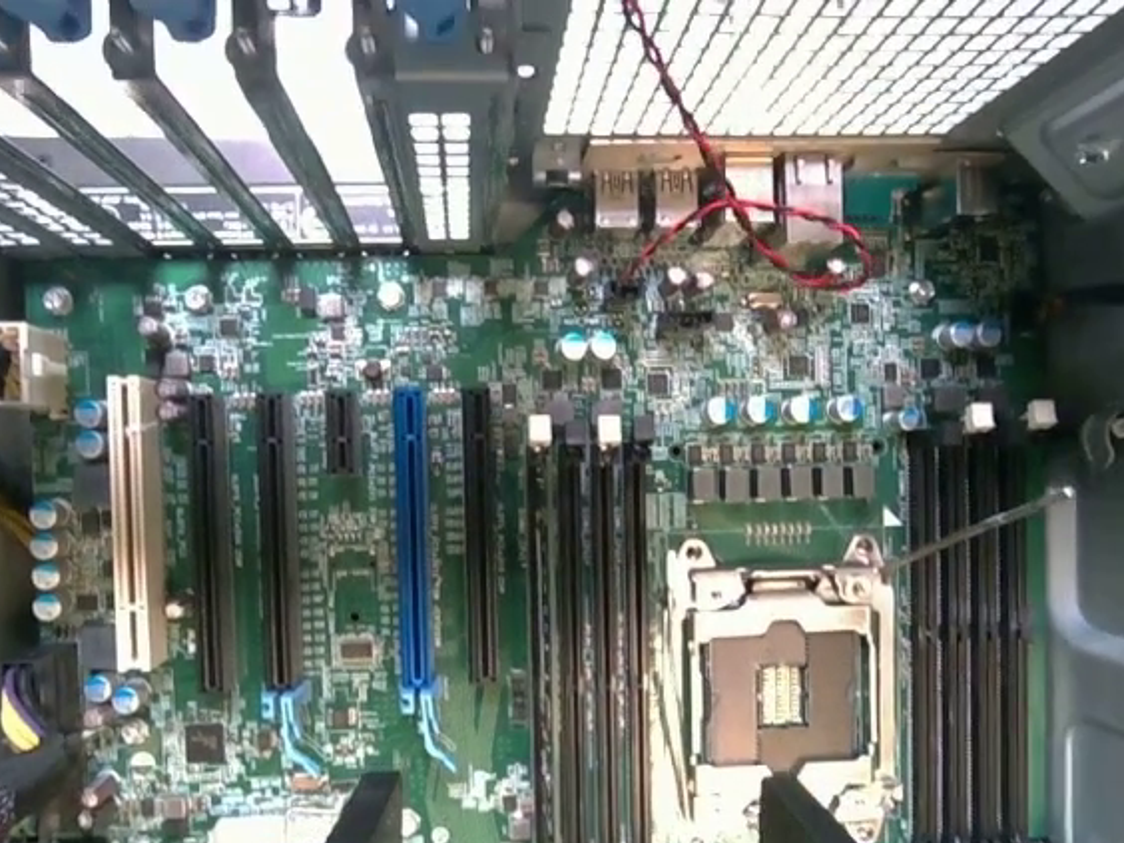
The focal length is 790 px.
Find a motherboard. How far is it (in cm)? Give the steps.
Location: (521, 533)
Edges: (49, 638), (1031, 546)
Size in the image = √((1031 − 49)² + (638 − 546)²) = 986 px
True size ≈ 31.1 cm
Distance = focal length × true size ÷ size in the image = 790 × 31.1 ÷ 986 = 24.9 cm
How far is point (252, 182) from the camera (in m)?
0.185
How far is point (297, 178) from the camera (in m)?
0.181
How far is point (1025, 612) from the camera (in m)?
0.253
